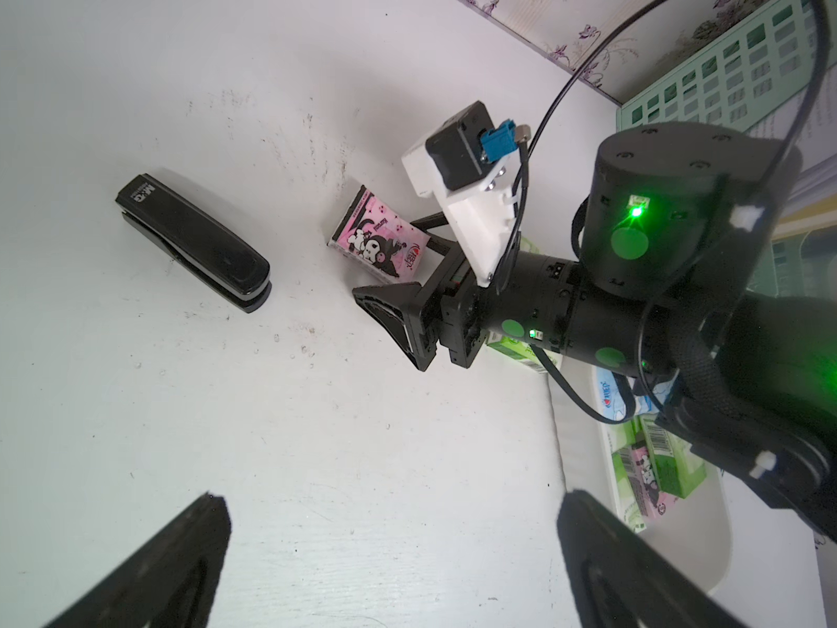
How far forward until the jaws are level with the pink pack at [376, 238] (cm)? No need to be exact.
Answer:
Roughly 23 cm
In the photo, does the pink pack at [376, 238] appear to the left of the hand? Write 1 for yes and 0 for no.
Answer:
1
